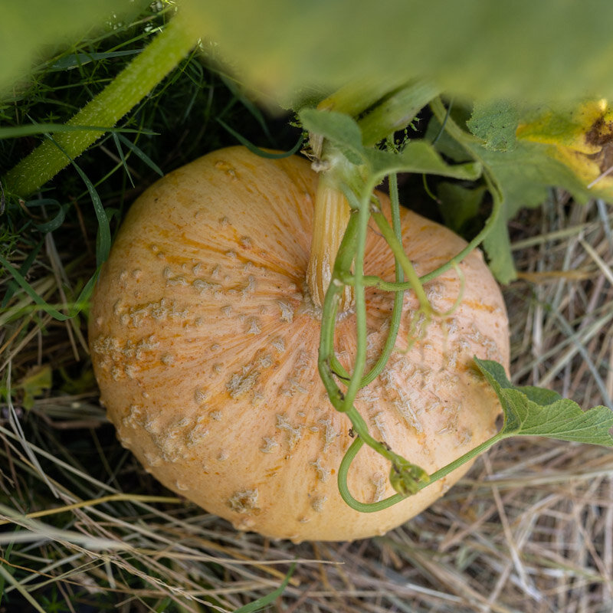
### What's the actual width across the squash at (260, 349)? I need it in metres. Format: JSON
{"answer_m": 0.256}

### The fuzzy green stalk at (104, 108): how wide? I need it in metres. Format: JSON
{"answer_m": 0.019}

